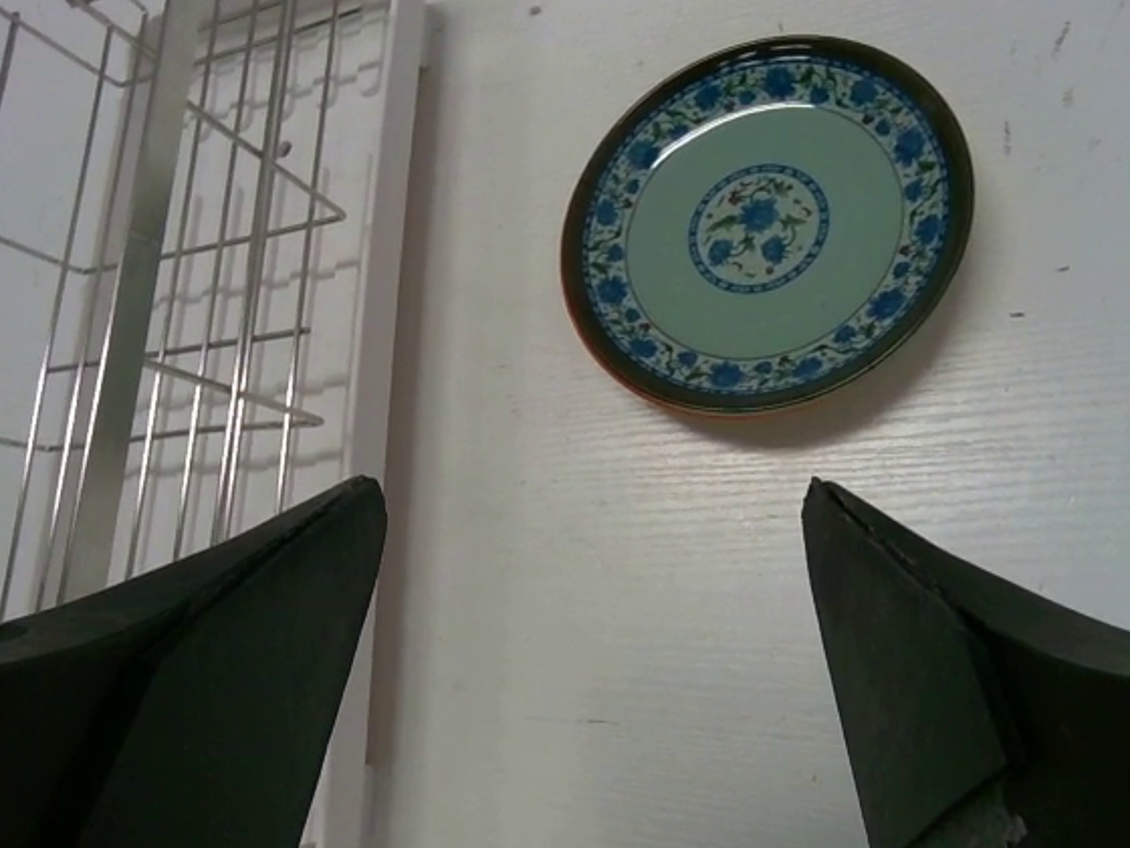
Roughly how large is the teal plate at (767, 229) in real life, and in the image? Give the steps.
True size ≈ 15.1 cm
Edge pixels: (587, 345), (946, 105)
Size in pixels = √((946 - 587)² + (345 - 105)²) = 432 px
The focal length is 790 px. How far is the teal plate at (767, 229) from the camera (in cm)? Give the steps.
Distance from the camera = focal length × true size / size in pixels = 790 × 15.1 / 432 = 27.6 cm
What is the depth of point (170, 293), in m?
0.41
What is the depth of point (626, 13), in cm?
36.4
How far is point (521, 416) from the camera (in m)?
0.33
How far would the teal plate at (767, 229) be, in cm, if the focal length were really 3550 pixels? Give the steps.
Distance from the camera = focal length × true size / size in pixels = 3550 × 15.1 / 432 = 124.1 cm
